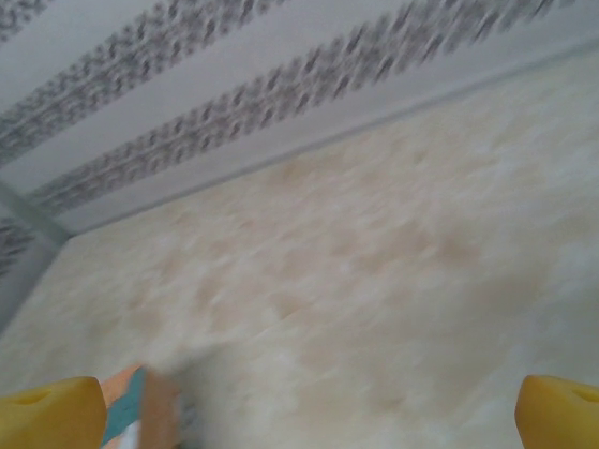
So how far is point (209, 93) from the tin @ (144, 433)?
The distance is about 45.1 centimetres.
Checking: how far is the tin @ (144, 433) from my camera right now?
Its depth is about 29.7 centimetres.
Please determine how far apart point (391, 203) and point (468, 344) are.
It's about 17.5 centimetres.
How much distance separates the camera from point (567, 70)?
Maybe 41.4 centimetres.
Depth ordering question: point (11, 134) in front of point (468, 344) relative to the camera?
no
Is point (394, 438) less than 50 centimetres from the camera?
yes
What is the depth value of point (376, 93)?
It's about 54.4 centimetres away.
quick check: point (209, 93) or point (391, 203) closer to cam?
Point (391, 203) is nearer the lens.
